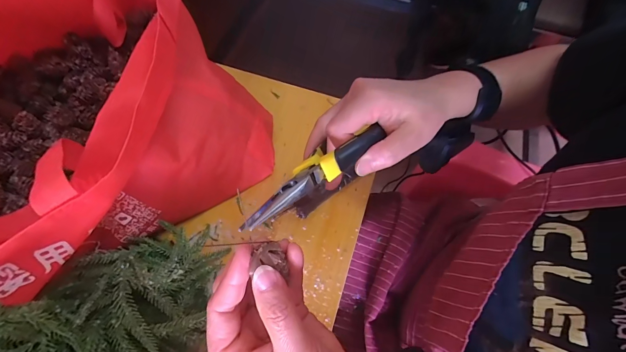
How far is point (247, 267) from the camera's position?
0.172 metres

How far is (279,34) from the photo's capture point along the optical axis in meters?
0.724

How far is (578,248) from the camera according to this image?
0.182 meters

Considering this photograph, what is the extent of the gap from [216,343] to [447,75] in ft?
0.895

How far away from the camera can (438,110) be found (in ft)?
0.791

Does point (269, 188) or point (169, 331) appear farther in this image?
point (269, 188)

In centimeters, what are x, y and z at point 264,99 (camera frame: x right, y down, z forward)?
(-7.5, -11.8, 47.5)

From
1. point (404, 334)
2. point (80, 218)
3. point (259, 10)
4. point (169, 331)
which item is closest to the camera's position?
point (80, 218)

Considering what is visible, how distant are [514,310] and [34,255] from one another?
1.085 feet

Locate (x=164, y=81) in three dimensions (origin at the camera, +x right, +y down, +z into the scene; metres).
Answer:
(-0.123, -0.078, 0.254)

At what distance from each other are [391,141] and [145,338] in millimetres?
249

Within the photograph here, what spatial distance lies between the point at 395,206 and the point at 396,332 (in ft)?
0.529

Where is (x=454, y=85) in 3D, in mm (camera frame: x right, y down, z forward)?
(119, -76, 260)

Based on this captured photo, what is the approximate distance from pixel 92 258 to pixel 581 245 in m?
0.365

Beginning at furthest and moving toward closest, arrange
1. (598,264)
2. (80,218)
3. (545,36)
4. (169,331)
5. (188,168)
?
(545,36) > (188,168) > (169,331) > (80,218) > (598,264)

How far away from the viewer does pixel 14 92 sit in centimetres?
35.0

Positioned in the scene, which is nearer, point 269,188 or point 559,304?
point 559,304

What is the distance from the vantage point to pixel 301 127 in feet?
1.483

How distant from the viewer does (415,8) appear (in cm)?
53.6

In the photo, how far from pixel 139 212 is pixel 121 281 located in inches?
2.64

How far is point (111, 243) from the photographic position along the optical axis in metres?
0.314

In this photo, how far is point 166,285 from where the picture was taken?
27.3 centimetres

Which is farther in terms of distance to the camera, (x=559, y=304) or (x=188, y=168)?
(x=188, y=168)
